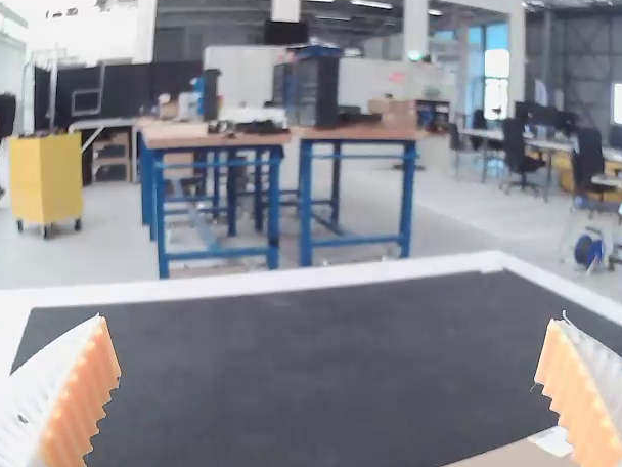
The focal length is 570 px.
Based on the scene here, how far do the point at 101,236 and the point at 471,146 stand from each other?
18.664 feet

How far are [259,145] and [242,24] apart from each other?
523.9cm

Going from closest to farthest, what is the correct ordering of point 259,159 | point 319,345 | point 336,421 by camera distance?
point 336,421 < point 319,345 < point 259,159

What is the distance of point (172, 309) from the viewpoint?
0.936 metres

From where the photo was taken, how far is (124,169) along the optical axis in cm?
688.1

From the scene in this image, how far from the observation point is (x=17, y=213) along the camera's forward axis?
14.429ft

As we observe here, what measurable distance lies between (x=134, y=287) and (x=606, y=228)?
454.8 cm

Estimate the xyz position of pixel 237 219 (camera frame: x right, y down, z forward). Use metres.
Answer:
(-0.615, -0.116, 4.727)

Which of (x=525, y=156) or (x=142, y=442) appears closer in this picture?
(x=142, y=442)

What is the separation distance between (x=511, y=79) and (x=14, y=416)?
865.8 centimetres

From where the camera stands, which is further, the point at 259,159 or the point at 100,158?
the point at 100,158

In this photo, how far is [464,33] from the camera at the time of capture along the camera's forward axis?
8189 millimetres

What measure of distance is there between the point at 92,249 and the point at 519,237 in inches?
142.74

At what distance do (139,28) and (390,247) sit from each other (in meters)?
4.784

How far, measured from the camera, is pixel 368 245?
13.654ft

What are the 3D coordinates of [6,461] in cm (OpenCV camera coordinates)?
(-5.4, 3.9, 7.6)

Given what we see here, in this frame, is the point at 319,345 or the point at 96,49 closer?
the point at 319,345

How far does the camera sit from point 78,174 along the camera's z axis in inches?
180.42

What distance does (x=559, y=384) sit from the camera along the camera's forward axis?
0.110 meters

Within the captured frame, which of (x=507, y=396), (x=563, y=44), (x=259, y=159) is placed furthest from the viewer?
(x=563, y=44)

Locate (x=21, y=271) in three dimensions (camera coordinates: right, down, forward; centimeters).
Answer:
(-202.7, 26.0, 343.8)

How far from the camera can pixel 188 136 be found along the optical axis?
9.611 feet

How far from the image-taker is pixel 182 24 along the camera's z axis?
738.0 cm
